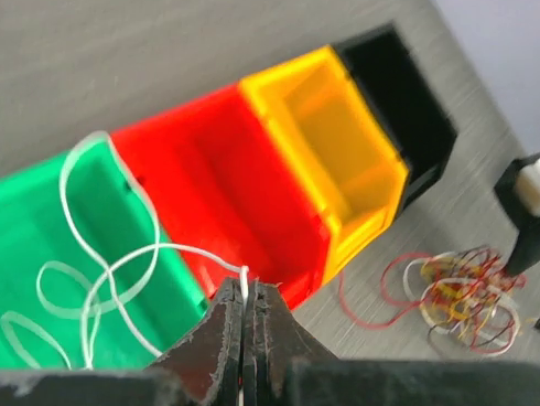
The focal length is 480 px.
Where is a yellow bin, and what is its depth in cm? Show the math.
Pixel: (336, 148)
Endpoints: (295, 60), (371, 240)
Size in the image = sqrt((371 - 295)^2 + (240 - 60)^2) = 195 px
Real size ≈ 18.1 cm
Distance = focal length * real size / size in the image = 480 * 18.1 / 195 = 44.6 cm
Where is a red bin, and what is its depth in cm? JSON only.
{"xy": [235, 209], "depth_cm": 43.0}
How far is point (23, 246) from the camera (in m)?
0.33
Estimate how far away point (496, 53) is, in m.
0.75
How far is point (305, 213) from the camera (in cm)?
37.7
